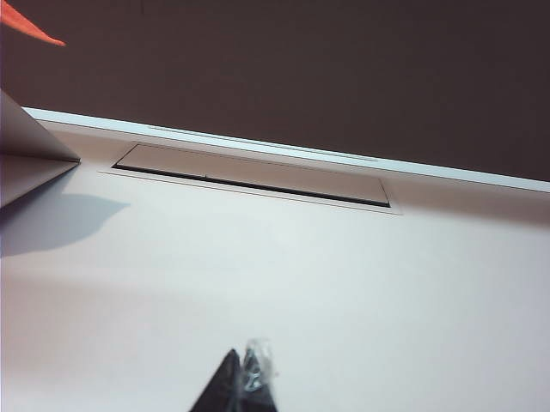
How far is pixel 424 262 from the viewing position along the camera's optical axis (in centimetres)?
41.9

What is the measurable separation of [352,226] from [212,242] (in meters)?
0.170

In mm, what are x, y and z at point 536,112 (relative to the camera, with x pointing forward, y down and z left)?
(572, -136, -375)

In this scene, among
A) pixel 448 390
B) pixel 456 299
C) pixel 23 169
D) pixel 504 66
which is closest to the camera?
pixel 448 390

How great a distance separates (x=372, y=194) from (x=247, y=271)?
9.99 inches

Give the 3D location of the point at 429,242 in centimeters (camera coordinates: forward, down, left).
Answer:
(45.7, 4.4, -17.4)

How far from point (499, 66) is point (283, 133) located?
31.6 centimetres

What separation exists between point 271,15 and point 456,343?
0.449 meters

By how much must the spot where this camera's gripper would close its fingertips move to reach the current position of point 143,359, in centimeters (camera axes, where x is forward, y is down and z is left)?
(17.2, 6.8, 8.4)

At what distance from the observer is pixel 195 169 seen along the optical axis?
54.1cm

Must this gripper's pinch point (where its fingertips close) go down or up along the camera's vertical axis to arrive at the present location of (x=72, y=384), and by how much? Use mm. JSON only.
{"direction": "down", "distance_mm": 75}

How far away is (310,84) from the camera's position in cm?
56.8

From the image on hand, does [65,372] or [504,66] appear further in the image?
[504,66]

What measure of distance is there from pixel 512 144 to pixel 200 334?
1.799ft

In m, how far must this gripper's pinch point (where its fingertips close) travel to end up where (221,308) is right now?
0.231

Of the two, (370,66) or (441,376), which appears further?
(370,66)

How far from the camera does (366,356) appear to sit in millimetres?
295

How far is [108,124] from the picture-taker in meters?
0.620

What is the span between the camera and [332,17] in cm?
52.3

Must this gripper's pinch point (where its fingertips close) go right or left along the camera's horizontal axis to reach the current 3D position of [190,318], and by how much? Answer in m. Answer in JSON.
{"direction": "left", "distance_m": 0.061}

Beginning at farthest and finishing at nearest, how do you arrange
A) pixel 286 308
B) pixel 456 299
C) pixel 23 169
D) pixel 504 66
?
pixel 504 66 > pixel 23 169 > pixel 456 299 > pixel 286 308

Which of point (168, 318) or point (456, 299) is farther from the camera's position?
point (456, 299)

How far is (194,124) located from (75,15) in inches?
8.39

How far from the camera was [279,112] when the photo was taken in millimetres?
591

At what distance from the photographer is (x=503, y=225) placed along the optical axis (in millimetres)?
520

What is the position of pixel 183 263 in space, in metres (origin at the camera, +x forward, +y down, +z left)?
(0.362, 0.055, 0.089)

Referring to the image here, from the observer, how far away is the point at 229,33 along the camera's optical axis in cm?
54.0
